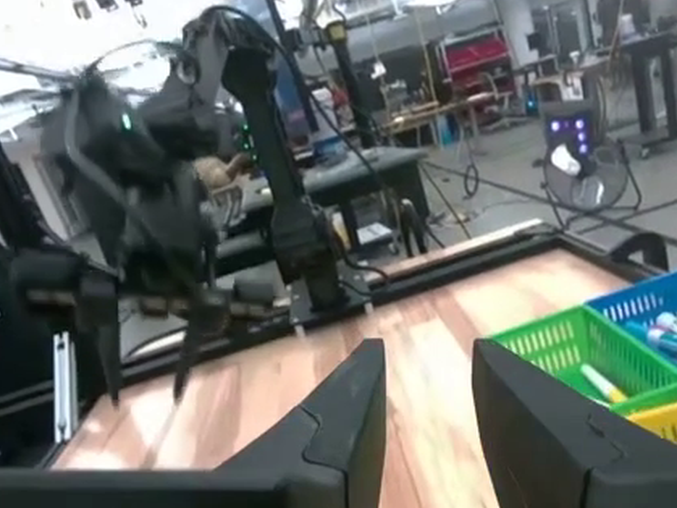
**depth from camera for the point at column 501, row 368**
The depth is 0.087m.

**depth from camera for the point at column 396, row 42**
The depth is 4.500m.

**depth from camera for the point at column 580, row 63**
The depth is 4.271m.

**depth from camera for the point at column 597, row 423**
The depth is 0.065m.

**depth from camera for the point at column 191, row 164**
The depth is 0.455m.

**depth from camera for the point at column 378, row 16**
The depth is 4.460m.

